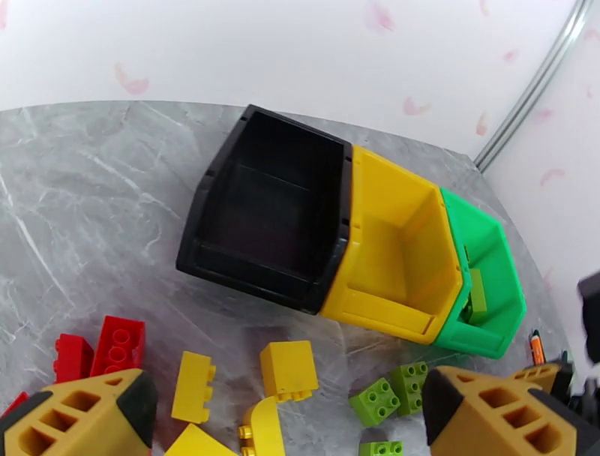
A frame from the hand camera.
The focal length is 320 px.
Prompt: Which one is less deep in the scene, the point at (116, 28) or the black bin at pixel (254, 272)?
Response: The black bin at pixel (254, 272)

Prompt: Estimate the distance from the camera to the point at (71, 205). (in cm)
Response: 25.5 cm

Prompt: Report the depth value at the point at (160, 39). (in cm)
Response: 32.4 cm

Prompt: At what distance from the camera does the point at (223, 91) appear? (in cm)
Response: 42.1 cm

